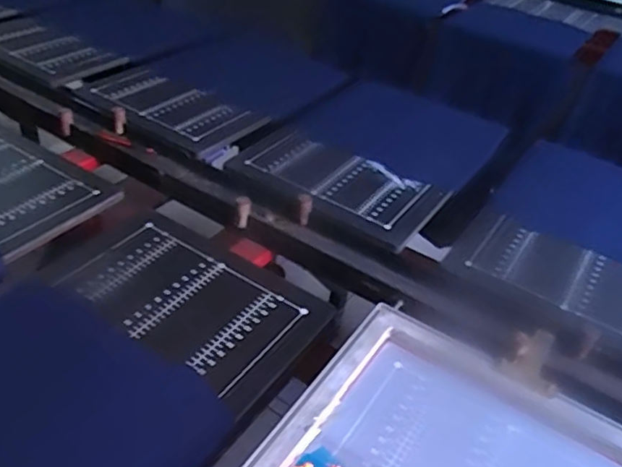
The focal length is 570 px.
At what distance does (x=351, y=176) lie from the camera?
114.7cm

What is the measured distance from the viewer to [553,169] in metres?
1.25

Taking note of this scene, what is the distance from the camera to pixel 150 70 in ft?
4.65

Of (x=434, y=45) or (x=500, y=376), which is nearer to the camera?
(x=500, y=376)

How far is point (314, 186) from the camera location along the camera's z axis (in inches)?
43.52

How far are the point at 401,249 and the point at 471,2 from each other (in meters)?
1.38

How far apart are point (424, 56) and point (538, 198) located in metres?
1.02

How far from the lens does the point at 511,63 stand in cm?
194.9

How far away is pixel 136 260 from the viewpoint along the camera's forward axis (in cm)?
88.6

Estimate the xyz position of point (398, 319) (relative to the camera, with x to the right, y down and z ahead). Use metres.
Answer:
(0.124, 0.124, 0.828)

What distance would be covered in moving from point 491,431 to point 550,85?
4.869 ft

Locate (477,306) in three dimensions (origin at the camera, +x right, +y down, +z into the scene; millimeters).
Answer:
(248, 110, 871)

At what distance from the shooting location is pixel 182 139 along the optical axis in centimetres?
117.4

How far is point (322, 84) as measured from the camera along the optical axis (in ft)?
4.84

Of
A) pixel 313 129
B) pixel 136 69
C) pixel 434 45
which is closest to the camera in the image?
pixel 313 129

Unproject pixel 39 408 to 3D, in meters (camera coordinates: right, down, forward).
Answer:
(-0.347, 0.224, 0.697)

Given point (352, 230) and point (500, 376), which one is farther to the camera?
point (352, 230)

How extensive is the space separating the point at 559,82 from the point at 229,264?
1428 mm

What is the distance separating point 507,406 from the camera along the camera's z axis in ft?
2.42

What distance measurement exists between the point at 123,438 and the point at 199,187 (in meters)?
0.48

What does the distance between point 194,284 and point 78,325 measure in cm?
18.5

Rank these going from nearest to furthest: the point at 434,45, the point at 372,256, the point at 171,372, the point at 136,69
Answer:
1. the point at 171,372
2. the point at 372,256
3. the point at 136,69
4. the point at 434,45

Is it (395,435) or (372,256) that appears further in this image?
(372,256)
